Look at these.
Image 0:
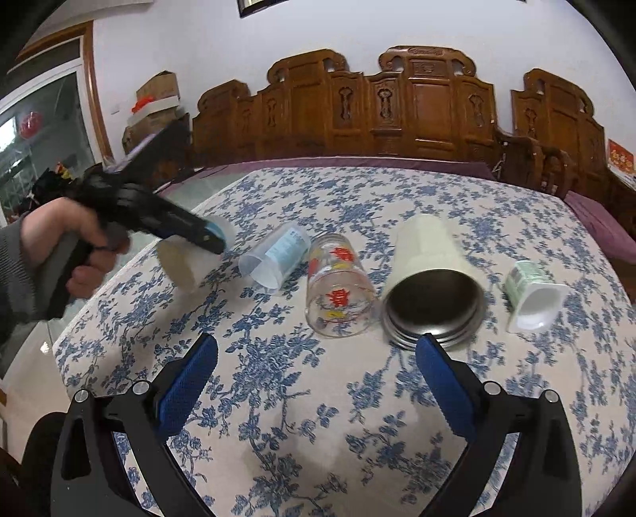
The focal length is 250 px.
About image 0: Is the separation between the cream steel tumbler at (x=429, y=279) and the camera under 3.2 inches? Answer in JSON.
{"value": false}

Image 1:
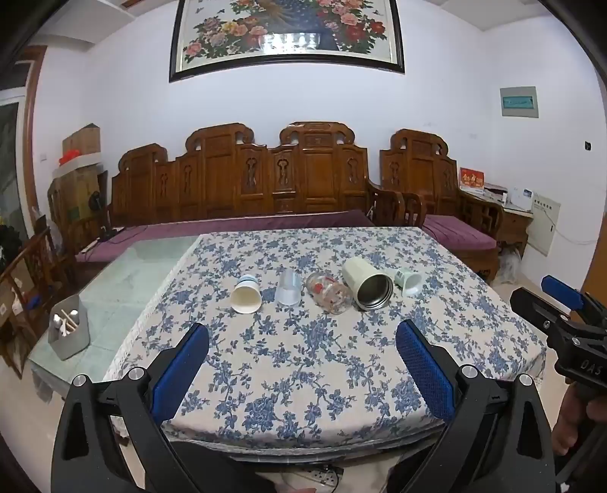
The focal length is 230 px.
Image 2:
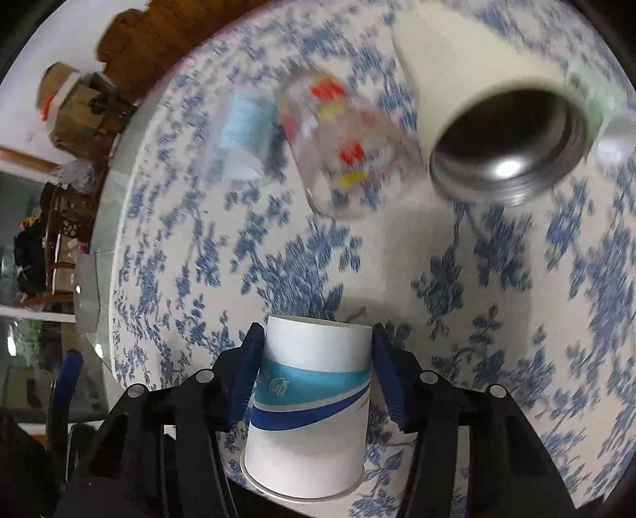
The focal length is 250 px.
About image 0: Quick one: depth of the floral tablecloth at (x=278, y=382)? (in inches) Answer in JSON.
{"value_in": 7.8}

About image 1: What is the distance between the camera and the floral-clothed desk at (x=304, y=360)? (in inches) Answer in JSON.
{"value_in": 15.1}

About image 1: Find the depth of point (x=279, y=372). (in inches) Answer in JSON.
{"value_in": 14.2}

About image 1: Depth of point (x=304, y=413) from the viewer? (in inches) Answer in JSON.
{"value_in": 11.4}

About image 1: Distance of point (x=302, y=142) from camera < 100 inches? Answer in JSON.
{"value": true}

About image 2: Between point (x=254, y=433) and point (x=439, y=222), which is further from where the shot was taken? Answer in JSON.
{"value": "point (x=439, y=222)"}

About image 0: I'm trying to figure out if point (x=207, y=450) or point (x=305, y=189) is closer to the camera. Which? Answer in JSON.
{"value": "point (x=207, y=450)"}

